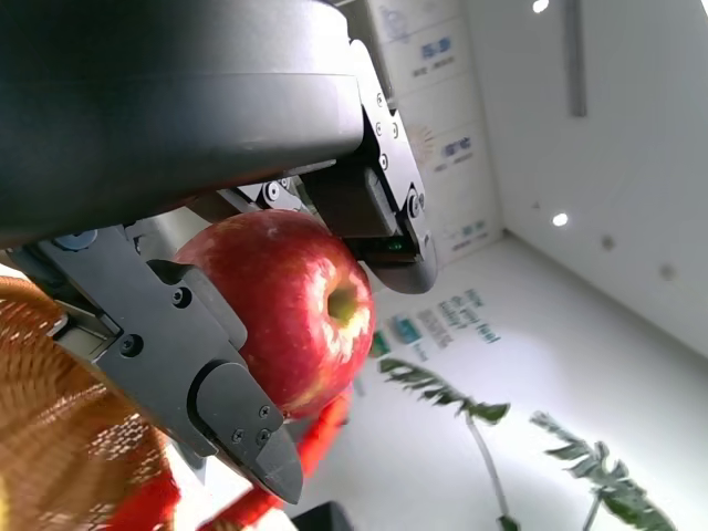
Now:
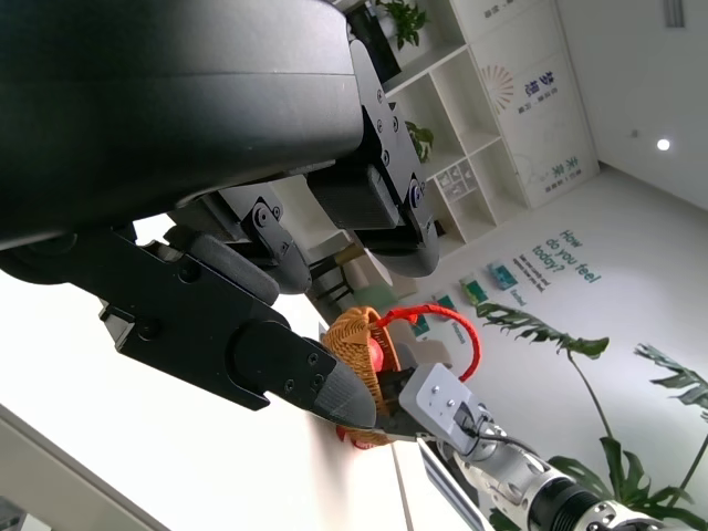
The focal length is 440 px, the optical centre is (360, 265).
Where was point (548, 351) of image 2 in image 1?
[447, 414]
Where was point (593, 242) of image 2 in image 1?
[495, 304]
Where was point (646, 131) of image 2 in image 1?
[547, 204]
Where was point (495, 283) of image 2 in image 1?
[398, 336]
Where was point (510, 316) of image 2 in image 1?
[414, 375]
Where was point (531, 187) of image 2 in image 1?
[442, 243]
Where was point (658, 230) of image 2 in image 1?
[552, 298]
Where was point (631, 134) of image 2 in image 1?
[533, 205]
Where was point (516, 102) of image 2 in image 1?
[434, 160]
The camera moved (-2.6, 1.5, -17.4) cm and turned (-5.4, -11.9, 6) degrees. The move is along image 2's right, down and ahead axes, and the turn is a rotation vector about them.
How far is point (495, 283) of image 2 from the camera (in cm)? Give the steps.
In image 1: (398, 336)
Lens distortion: small
Without the rotation = (398, 336) rotated by (5.4, 11.9, -6) degrees = (498, 287)
Shift in y = 287 - 283 = 4 px, too small to triangulate
Depth ≈ 370.6 cm
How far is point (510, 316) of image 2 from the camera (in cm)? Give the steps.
In image 1: (414, 375)
Lens distortion: small
Without the rotation = (414, 375) rotated by (5.4, 11.9, -6) degrees = (518, 325)
Shift in y = 325 - 316 = 9 px, too small to triangulate
Depth ≈ 214.8 cm
